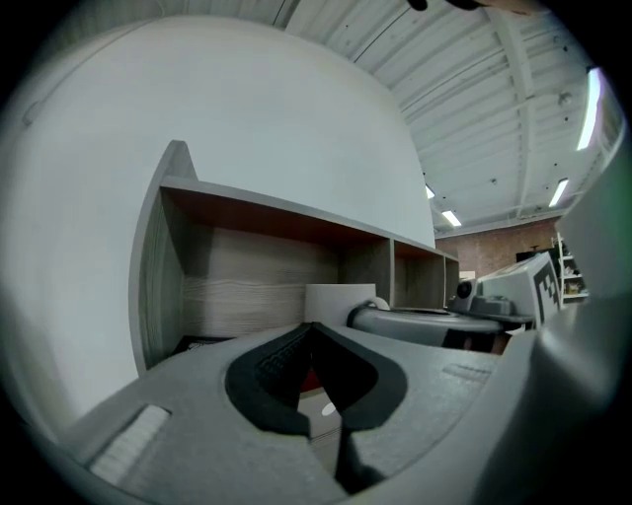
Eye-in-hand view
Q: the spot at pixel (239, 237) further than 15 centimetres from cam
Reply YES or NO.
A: YES
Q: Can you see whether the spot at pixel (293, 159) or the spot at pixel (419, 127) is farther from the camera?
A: the spot at pixel (419, 127)
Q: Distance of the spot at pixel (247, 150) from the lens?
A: around 26.6 centimetres
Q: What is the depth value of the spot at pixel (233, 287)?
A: around 22.8 centimetres
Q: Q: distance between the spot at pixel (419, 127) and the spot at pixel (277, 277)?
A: around 227.6 centimetres
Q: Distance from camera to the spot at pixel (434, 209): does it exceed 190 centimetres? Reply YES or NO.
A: YES
